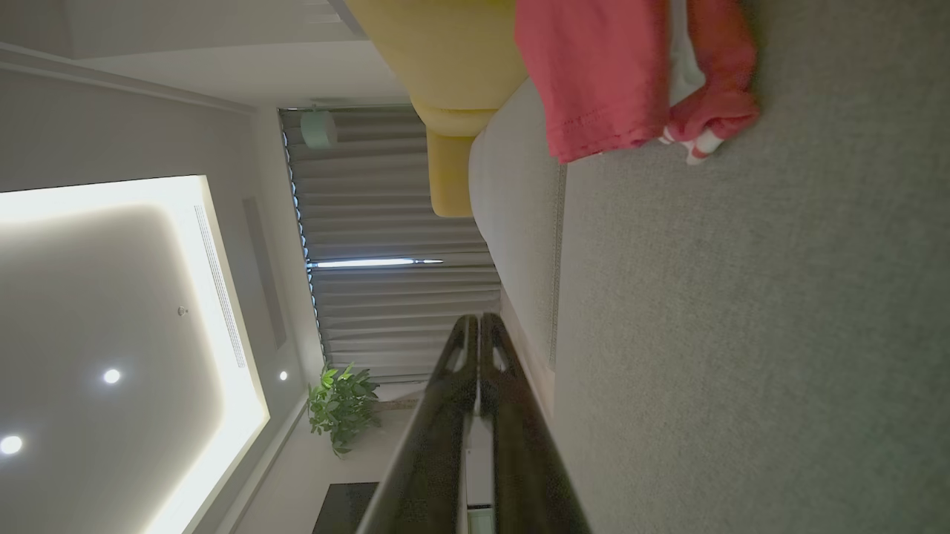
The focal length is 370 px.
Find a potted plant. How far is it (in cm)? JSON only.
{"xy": [341, 401], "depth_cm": 336.0}
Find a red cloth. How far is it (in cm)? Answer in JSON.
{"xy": [591, 41], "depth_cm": 17.8}
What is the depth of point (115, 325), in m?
2.084
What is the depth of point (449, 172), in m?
2.689
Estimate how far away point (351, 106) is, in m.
3.263
